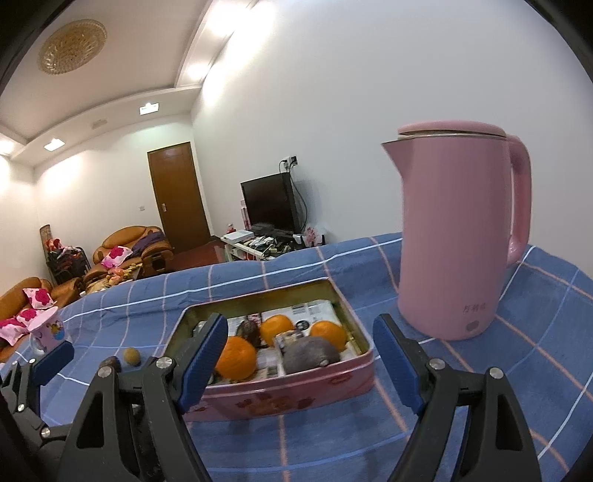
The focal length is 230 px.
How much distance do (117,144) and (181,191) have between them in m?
1.744

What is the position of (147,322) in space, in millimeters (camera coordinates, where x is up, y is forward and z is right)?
(-114, 311, -256)

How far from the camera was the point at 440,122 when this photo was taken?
13.5cm

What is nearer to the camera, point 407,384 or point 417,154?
point 407,384

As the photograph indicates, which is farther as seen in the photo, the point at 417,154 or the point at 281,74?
the point at 281,74

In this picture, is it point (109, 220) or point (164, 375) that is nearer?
point (164, 375)

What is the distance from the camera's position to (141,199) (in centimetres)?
338.5

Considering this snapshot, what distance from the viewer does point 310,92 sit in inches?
47.69

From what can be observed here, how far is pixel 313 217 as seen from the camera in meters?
1.648

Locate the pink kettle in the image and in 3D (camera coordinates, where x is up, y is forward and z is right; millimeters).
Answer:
(476, 307), at (-51, 169, 174)

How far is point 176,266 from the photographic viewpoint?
3.261m

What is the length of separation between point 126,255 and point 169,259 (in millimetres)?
744

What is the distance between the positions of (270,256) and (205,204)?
10.682 ft

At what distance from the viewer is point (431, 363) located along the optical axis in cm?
7.2

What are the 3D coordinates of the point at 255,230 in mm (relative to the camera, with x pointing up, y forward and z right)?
(243, 2153, -418)

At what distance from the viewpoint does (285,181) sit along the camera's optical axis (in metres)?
1.526

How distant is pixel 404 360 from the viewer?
0.254ft

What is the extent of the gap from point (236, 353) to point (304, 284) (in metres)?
0.131
